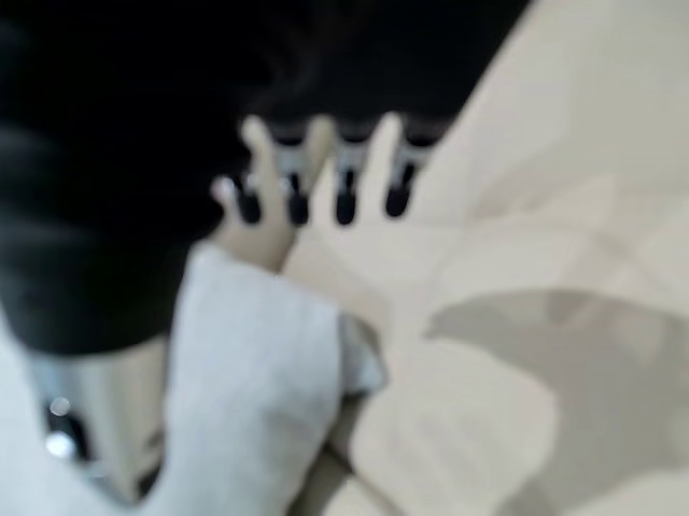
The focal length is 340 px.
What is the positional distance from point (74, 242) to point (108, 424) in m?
0.04

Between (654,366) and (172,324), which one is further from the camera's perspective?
(654,366)

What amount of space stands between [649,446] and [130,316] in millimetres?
240

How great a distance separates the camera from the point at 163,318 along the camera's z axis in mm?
69

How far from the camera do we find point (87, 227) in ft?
0.17

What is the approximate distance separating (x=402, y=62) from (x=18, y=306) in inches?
3.32

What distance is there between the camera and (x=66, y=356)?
0.06 meters

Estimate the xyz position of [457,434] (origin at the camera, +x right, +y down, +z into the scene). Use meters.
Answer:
(0.085, 0.106, 0.226)

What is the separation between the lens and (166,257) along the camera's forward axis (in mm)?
61

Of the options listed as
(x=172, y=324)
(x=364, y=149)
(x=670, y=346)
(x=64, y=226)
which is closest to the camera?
(x=64, y=226)

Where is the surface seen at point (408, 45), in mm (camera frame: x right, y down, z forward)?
(15, -44, 65)

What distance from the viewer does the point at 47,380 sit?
2.66 inches

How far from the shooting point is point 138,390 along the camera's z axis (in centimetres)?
7.4

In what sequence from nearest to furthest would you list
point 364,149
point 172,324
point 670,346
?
point 172,324
point 364,149
point 670,346

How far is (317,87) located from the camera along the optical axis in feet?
0.23

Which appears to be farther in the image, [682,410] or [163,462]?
[682,410]

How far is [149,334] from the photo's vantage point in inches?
2.69

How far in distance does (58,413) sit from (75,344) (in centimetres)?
2.1

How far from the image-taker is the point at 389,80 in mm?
72

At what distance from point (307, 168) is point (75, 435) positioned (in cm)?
12.0

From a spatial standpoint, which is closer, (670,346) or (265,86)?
(265,86)

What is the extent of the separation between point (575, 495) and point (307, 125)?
226 millimetres

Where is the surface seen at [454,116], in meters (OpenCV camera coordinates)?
(0.032, -0.039, 0.085)
